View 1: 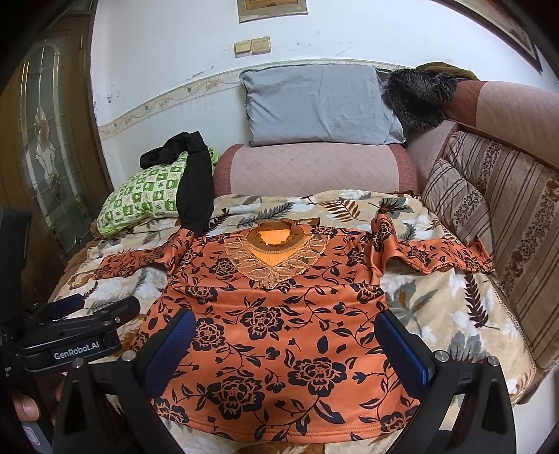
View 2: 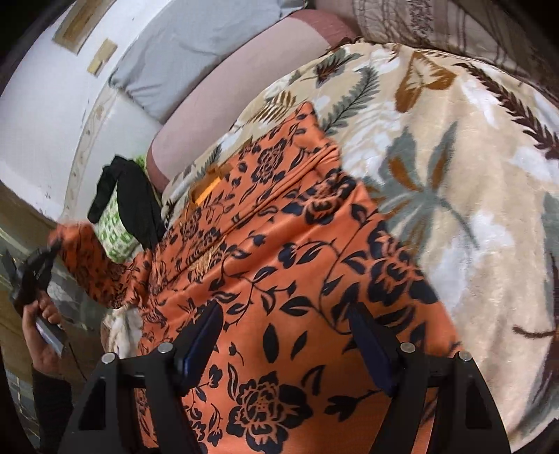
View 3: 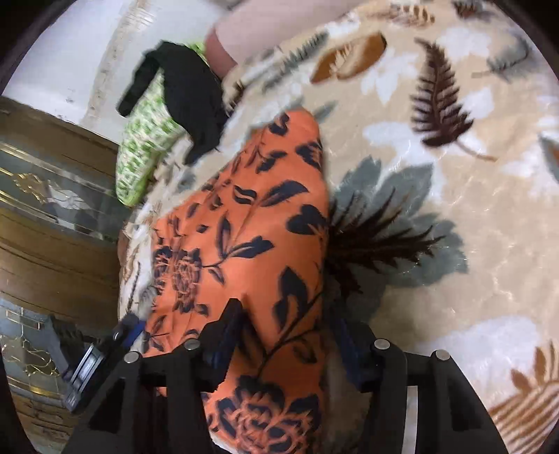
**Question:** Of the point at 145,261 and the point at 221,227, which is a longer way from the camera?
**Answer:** point at 145,261

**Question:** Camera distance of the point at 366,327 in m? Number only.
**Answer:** 0.085

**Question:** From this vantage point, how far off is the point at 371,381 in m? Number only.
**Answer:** 0.062

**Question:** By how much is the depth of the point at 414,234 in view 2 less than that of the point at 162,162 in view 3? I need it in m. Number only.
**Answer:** 0.391

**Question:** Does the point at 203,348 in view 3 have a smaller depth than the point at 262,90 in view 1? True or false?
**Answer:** True

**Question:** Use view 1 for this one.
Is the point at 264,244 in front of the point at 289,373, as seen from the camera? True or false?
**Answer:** False

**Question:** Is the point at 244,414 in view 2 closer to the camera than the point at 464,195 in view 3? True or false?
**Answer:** False

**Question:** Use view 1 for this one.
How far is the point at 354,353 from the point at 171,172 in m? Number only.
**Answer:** 0.781

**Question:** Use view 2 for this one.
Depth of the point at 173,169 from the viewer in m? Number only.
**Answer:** 0.586

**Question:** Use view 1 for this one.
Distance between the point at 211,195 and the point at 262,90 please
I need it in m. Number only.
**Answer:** 0.484

